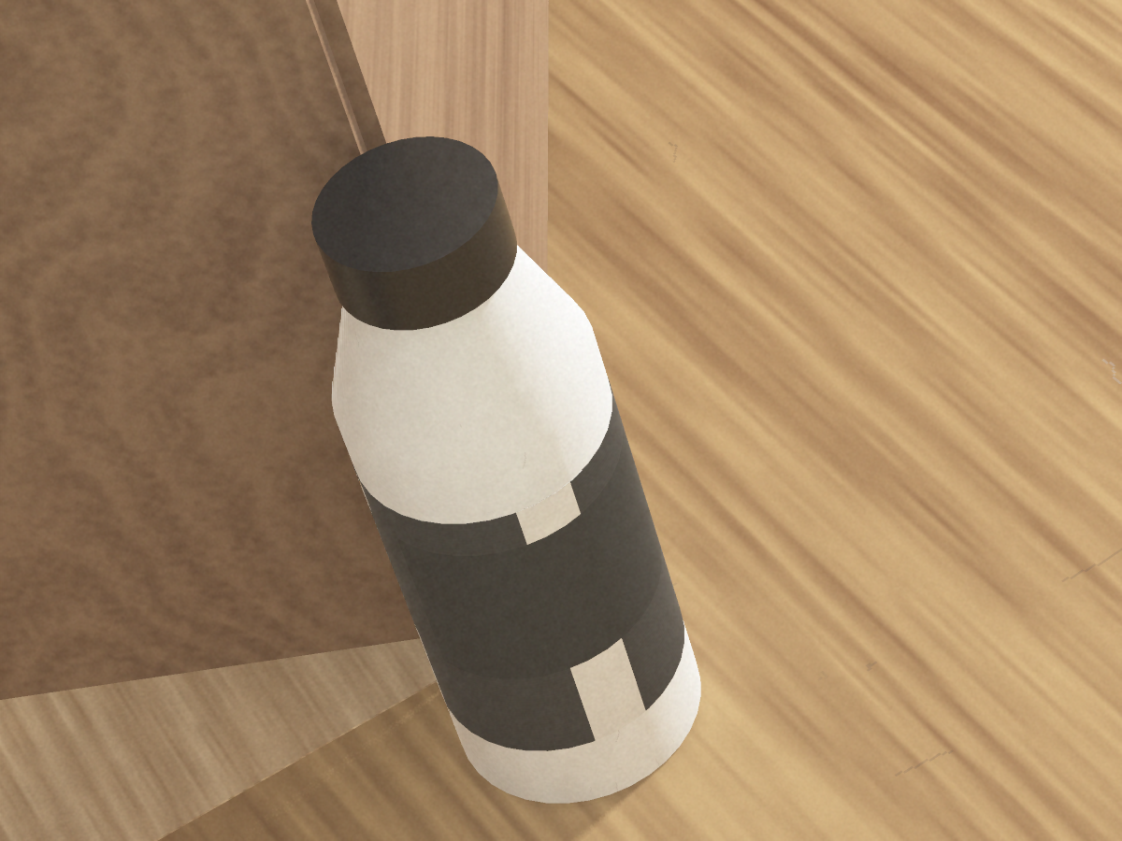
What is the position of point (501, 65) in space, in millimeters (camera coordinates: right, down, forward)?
(-12, -69, 761)

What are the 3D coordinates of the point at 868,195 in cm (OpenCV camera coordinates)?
(6.0, -4.4, 77.2)

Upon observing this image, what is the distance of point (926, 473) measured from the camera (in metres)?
0.72

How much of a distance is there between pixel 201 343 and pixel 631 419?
11.2cm

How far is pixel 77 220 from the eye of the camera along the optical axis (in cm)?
64.2

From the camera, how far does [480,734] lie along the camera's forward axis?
67.9 cm

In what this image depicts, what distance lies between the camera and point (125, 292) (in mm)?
654

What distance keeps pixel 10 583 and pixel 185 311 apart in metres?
0.08

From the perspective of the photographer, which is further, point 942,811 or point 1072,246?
point 1072,246

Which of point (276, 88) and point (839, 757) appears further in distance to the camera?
point (839, 757)

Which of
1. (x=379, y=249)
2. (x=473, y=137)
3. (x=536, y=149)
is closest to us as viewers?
(x=379, y=249)

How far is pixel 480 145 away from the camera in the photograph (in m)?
0.72

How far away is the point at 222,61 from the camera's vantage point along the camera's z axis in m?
0.62

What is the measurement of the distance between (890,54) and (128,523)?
20.0 cm

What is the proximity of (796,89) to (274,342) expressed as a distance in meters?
0.17

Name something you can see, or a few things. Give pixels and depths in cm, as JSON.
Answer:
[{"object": "bottle", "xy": [500, 479], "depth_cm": 62.5}]

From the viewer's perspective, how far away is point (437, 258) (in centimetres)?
60.0

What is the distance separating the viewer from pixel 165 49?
2.019ft
